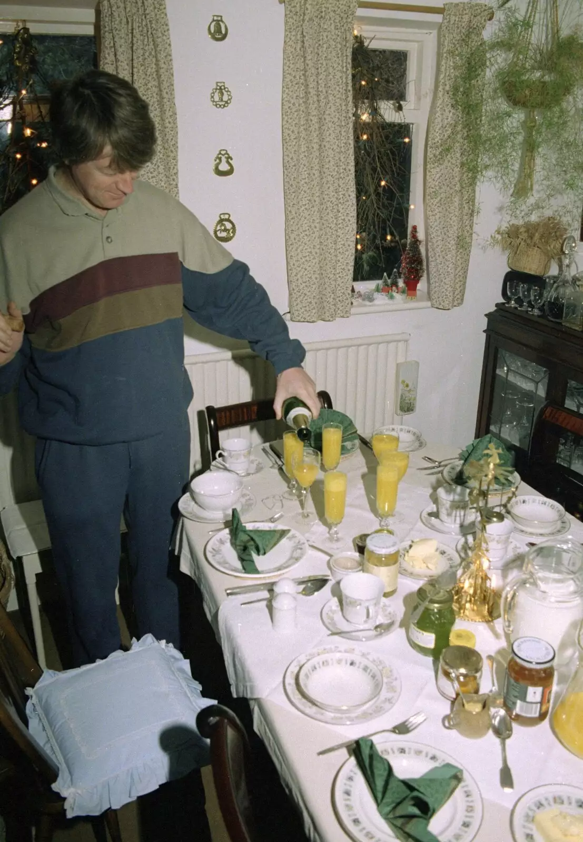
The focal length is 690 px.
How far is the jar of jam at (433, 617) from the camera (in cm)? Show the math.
Opposite edges: (443, 589), (425, 655)
Actual span: about 13.1 cm
Span in pixels = sqrt((443 - 425)^2 + (655 - 589)^2) = 68 px
Distance from the camera = focal length * actual span / span in pixels = 690 * 13.1 / 68 = 132.9 cm
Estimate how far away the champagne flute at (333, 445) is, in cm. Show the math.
Opposite edges: (331, 424), (330, 471)
Actual span: about 12.8 cm
Span in pixels = sqrt((331 - 330)^2 + (471 - 424)^2) = 47 px
Distance from the camera = focal length * actual span / span in pixels = 690 * 12.8 / 47 = 187.9 cm
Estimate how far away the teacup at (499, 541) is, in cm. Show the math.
Opposite edges: (498, 521), (498, 565)
Actual span: about 10.0 cm
Span in pixels = 565 - 521 = 44 px
Distance from the camera = focal length * actual span / span in pixels = 690 * 10.0 / 44 = 156.8 cm
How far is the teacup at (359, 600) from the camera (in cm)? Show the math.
Opposite edges: (361, 572), (361, 627)
Actual span: about 11.0 cm
Span in pixels = 627 - 572 = 55 px
Distance from the camera = focal length * actual span / span in pixels = 690 * 11.0 / 55 = 138.0 cm
